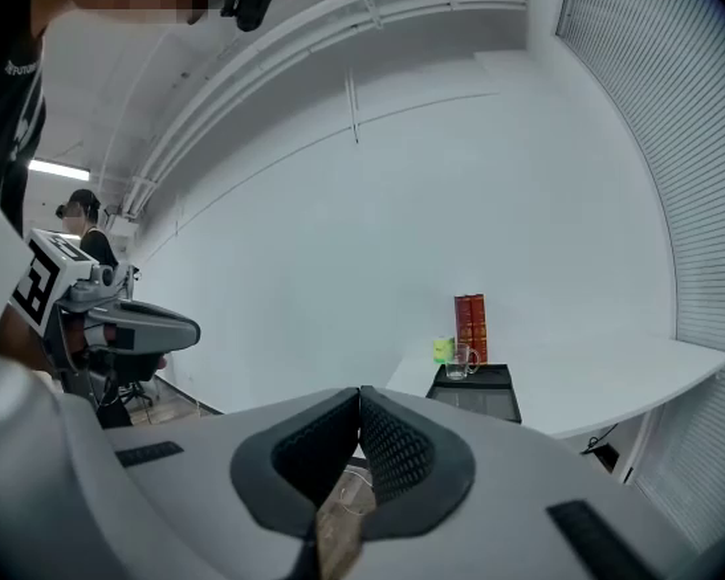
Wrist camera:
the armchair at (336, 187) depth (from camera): No armchair in this image
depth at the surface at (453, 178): 0.85 metres
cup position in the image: (461, 363)
